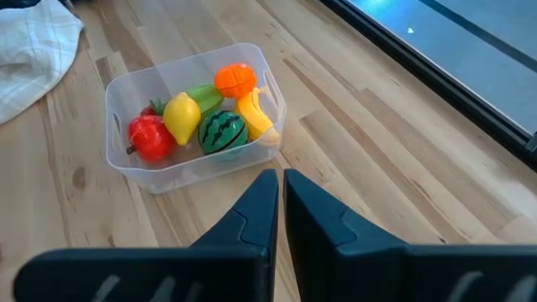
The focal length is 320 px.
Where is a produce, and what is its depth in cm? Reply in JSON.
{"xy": [182, 113], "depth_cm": 37.2}
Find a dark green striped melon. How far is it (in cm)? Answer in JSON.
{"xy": [222, 130], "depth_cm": 36.4}
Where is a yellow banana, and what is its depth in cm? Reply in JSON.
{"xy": [249, 103], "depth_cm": 39.8}
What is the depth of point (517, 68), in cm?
183.1
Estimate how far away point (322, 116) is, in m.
0.433
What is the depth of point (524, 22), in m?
2.061
